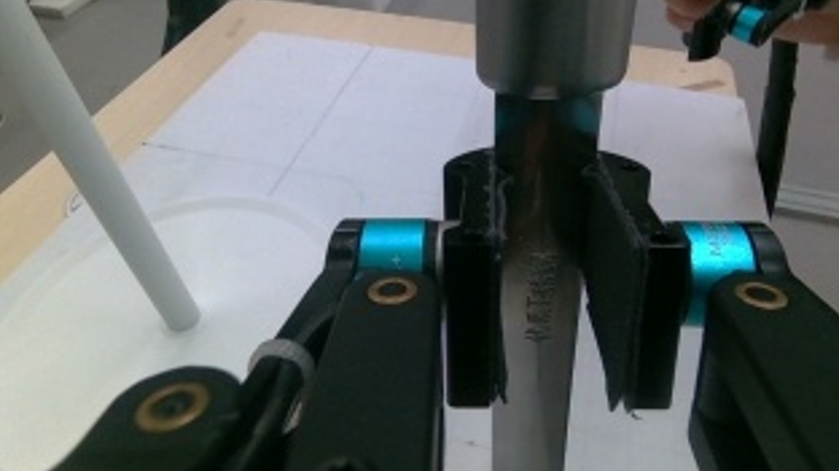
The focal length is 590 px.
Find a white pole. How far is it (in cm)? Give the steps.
Pixel: (47, 92)
Edge pixels: (24, 106), (68, 80)
Span in pixels = √((68 − 24)² + (106 − 80)²) = 51 px
Physical span ≈ 1.9 cm
Depth = focal length × physical span ÷ span in pixels = 590 × 1.9 ÷ 51 = 22.0 cm
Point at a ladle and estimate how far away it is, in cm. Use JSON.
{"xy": [539, 294], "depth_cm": 10.0}
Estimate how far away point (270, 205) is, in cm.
42.3
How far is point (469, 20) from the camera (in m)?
1.929
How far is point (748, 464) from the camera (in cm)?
6.6
